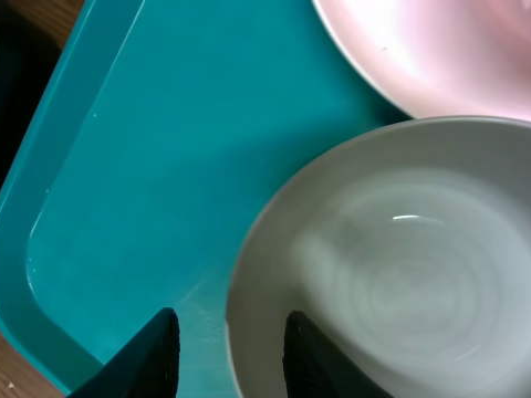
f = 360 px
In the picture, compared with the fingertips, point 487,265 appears higher.
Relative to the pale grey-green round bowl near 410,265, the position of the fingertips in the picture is lower.
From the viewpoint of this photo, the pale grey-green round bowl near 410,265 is 0.131 m away.
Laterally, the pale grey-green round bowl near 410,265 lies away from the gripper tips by 0.066 m right.
